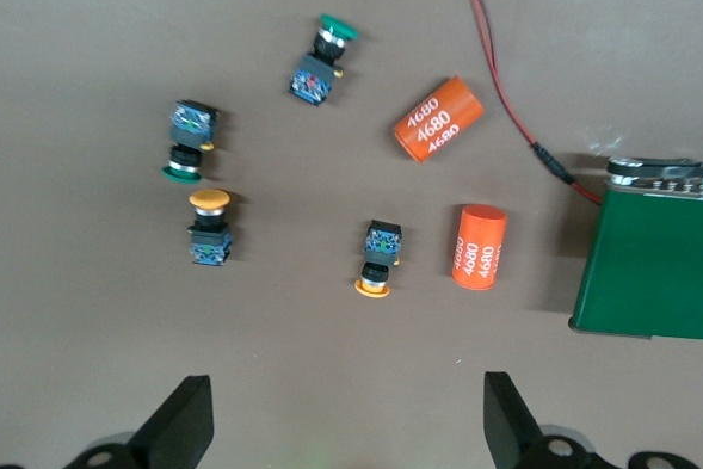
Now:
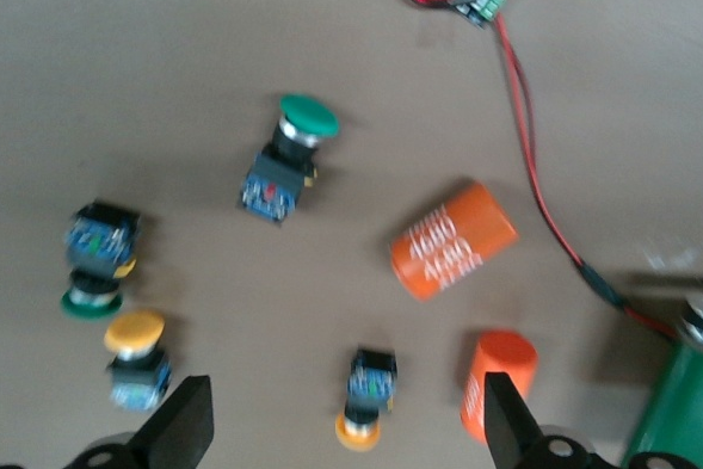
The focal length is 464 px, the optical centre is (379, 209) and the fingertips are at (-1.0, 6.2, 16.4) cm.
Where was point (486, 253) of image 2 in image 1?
[461, 123]
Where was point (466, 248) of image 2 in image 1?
[446, 118]
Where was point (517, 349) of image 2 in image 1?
[493, 212]
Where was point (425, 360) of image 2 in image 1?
[423, 233]
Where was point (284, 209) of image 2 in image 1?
[321, 93]
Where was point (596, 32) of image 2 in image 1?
out of view
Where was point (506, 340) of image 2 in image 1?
[485, 208]
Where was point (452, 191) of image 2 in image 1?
[438, 86]
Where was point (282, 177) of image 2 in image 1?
[320, 70]
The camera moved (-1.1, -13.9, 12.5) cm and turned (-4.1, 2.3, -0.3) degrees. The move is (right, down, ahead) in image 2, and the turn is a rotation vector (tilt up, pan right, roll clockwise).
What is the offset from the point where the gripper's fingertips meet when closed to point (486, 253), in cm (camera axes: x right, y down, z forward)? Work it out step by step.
Same point in image 1: (461, 123)
Lens distortion: small
With the camera's turn undone = (461, 123) rotated by (4.1, -2.3, 0.3) degrees = (444, 89)
Parallax in y = 89 − 253 = -164 px
Pixels from centre = 89 − 209 = -120 px
Depth = (focal length × move down − pixels from centre × move ahead) / parallax = (464 × (-13.9) − (-120) × 12.5) / (-164) = (-6449.6 − (-1500)) / (-164) = -4949.6 / (-164) = 30.2 cm
Right of the camera = (x − centre x) × depth / focal length = (486 − 379) × 30.2 / 464 = 7.0 cm
Down from the camera = (y − centre y) × depth / focal length = (253 − 209) × 30.2 / 464 = 2.9 cm
Offset = (right, down, depth) − fingertips = (7.0, 2.9, 30.2) − (-1.0, 6.2, 16.4) = (8.0, -3.3, 13.8) cm
Would closing now pinch that exact spot? no
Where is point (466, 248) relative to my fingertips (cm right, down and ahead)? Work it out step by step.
Same point in image 1: (446, 118)
Lens distortion: small
With the camera's turn undone = (446, 118) rotated by (4.1, -2.3, 0.3) degrees = (429, 84)
Parallax in y = 84 − 248 = -164 px
Pixels from centre = 84 − 209 = -125 px
Depth = (focal length × move down − pixels from centre × move ahead) / parallax = (464 × (-13.9) − (-125) × 12.5) / (-164) = (-6449.6 − (-1562.5)) / (-164) = -4887.1 / (-164) = 29.8 cm
Right of the camera = (x − centre x) × depth / focal length = (466 − 379) × 29.8 / 464 = 5.6 cm
Down from the camera = (y − centre y) × depth / focal length = (248 − 209) × 29.8 / 464 = 2.5 cm
Offset = (right, down, depth) − fingertips = (5.6, 2.5, 29.8) − (-1.0, 6.2, 16.4) = (6.6, -3.7, 13.4) cm
Would closing now pinch that exact spot? no
